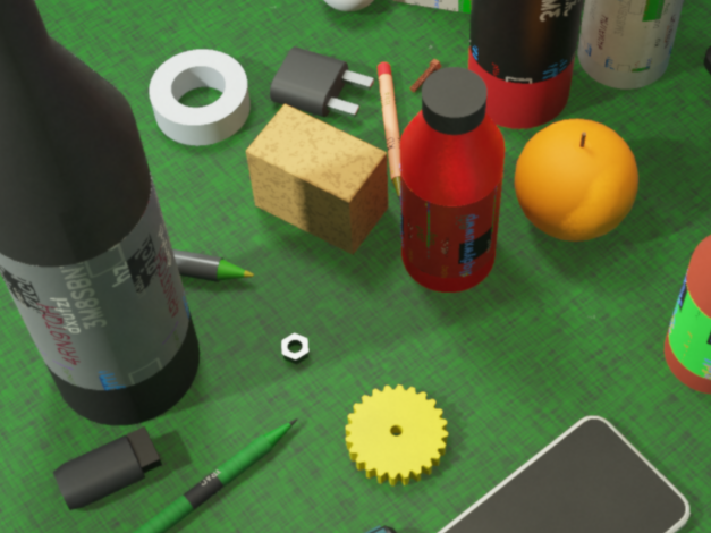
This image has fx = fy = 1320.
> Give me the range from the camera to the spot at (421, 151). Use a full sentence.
The picture puts the spot at (421, 151) at a depth of 624 mm.
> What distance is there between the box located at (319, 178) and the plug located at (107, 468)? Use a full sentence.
Taking depth into account, the box located at (319, 178) and the plug located at (107, 468) are 181 mm apart.
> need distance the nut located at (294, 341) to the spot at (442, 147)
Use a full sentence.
Between the nut located at (294, 341) and the spot at (442, 147), the distance is 140 mm.
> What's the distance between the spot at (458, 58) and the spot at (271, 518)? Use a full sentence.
distance from the spot at (458, 58) to the spot at (271, 518) is roughly 308 mm
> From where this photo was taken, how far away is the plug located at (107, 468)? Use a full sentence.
The distance from the camera to the plug located at (107, 468) is 641 mm.
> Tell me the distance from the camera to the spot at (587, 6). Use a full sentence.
In camera coordinates, the spot at (587, 6) has a depth of 749 mm.
